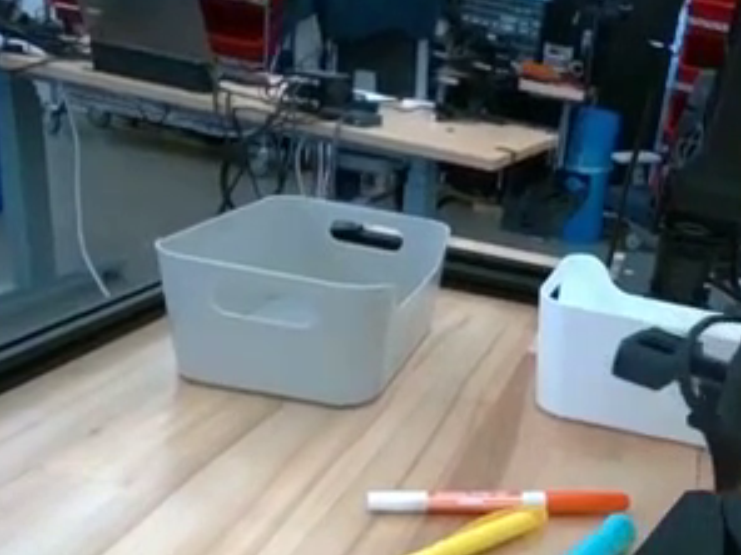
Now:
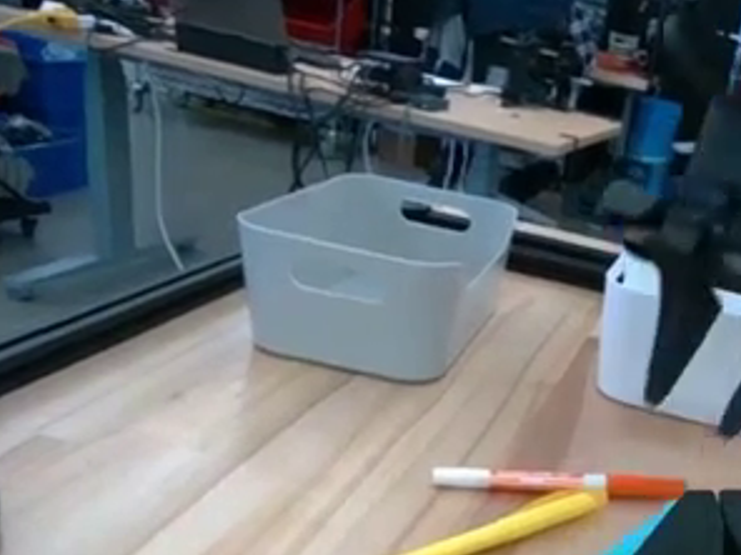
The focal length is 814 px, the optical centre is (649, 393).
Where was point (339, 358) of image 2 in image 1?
[267, 385]
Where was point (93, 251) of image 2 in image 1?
[11, 279]
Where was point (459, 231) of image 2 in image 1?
[391, 250]
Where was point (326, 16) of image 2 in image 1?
[253, 32]
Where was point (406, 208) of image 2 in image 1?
[336, 228]
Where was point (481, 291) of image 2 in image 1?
[415, 310]
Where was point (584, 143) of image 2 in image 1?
[522, 156]
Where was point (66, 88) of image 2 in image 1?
out of view
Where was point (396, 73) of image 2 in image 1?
[326, 89]
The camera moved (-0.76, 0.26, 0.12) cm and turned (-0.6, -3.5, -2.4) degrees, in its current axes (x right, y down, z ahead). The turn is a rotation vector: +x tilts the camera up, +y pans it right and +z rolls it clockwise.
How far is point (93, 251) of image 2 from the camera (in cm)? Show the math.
Match in image 1: (11, 279)
Lens distortion: too large to triangulate
Estimated depth ≈ 276.2 cm
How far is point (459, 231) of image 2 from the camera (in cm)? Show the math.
Match in image 1: (391, 250)
Lens distortion: small
Corrected for the turn = (391, 250) rotated by (0.6, 3.5, 2.4) degrees = (451, 234)
Disparity in x = 451 - 459 = -8 px, too small to triangulate
Estimated depth ≈ 65.6 cm
